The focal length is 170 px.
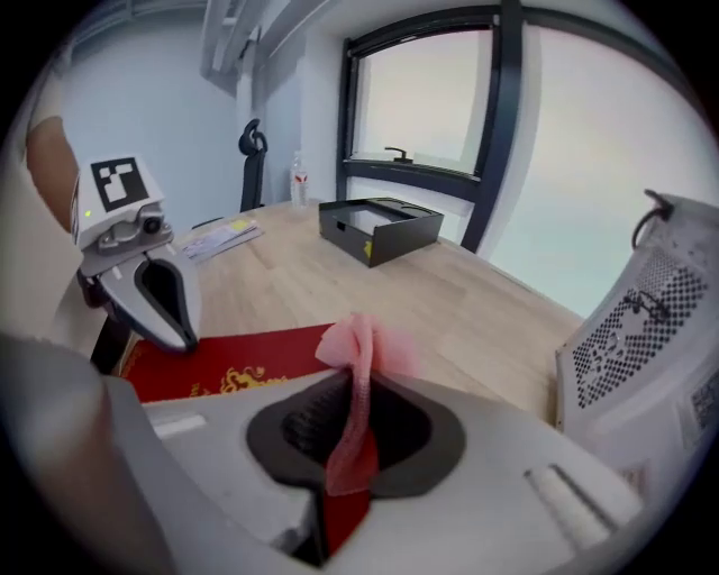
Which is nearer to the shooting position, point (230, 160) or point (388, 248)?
point (388, 248)

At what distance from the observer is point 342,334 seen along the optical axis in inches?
4.91

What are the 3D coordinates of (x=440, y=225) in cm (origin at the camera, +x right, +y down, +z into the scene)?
(21.3, -16.1, 41.1)

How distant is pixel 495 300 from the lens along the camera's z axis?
265 millimetres

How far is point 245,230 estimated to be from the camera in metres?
0.40

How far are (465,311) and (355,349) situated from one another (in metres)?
0.21

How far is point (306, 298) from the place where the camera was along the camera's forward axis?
0.808ft

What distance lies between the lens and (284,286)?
264 millimetres

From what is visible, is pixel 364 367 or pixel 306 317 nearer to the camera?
pixel 364 367

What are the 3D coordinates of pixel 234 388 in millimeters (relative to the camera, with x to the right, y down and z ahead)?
(-110, 89, 113)

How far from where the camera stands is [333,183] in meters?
1.06

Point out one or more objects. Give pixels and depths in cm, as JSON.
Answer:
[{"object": "cover", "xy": [229, 362], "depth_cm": 11.7}, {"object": "cloth", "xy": [357, 359], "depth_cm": 10.7}]

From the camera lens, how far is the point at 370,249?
296 millimetres

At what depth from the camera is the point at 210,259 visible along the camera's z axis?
1.068 ft

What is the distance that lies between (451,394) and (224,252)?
50.3 centimetres

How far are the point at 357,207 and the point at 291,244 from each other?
0.682 ft

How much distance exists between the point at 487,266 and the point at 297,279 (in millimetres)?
434

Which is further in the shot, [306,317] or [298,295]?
[298,295]
